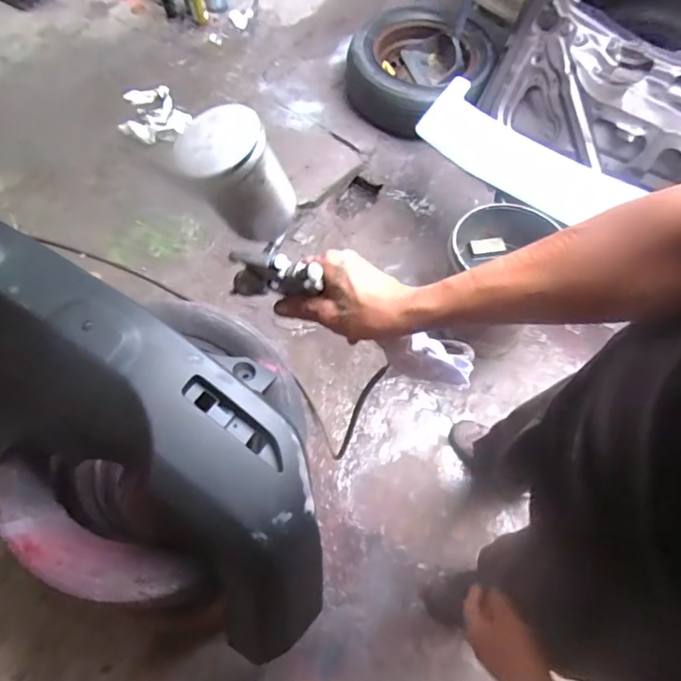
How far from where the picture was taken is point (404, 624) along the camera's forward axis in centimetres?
120.6

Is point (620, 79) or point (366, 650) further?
point (620, 79)

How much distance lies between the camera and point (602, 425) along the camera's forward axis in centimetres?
37.7

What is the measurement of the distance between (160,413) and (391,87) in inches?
60.62

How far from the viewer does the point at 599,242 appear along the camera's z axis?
1.189 ft

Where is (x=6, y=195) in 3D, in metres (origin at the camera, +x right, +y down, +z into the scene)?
(-1.275, -0.554, 1.911)

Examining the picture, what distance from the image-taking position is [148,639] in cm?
113.2

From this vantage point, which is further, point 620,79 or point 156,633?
point 620,79

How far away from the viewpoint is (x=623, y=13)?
1470 millimetres

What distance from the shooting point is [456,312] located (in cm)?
41.7

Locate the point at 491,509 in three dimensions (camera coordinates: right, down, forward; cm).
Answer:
(38.6, 43.2, 128.2)

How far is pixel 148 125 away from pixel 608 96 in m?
1.572

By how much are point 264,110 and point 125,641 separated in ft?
5.867

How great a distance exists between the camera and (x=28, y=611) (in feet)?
3.842

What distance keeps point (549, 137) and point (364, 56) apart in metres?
0.741

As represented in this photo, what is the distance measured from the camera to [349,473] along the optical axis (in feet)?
4.427

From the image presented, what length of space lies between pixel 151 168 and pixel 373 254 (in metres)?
0.890

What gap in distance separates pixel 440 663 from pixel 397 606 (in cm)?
15.7

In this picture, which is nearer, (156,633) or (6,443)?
(6,443)

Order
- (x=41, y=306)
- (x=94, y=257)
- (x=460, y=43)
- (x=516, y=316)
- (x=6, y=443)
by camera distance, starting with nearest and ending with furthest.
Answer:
(x=516, y=316) < (x=41, y=306) < (x=6, y=443) < (x=94, y=257) < (x=460, y=43)

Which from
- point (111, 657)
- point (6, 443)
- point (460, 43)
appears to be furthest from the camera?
point (460, 43)

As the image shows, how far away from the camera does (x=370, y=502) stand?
131.2cm

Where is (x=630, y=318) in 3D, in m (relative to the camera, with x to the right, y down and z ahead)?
(0.220, -0.017, 0.380)
